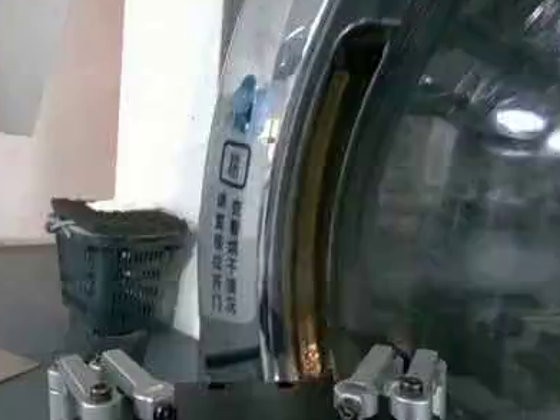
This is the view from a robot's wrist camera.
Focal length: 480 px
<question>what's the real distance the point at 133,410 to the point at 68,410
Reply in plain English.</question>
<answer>The vector from the point at 133,410 to the point at 68,410 has a length of 0.02 meters.</answer>
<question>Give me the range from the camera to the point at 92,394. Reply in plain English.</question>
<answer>The range from the camera to the point at 92,394 is 0.14 meters.</answer>
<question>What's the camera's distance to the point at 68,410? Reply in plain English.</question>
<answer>The distance from the camera to the point at 68,410 is 0.14 meters.</answer>
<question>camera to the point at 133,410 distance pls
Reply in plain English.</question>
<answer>The estimated depth of the point at 133,410 from the camera is 0.14 meters.</answer>
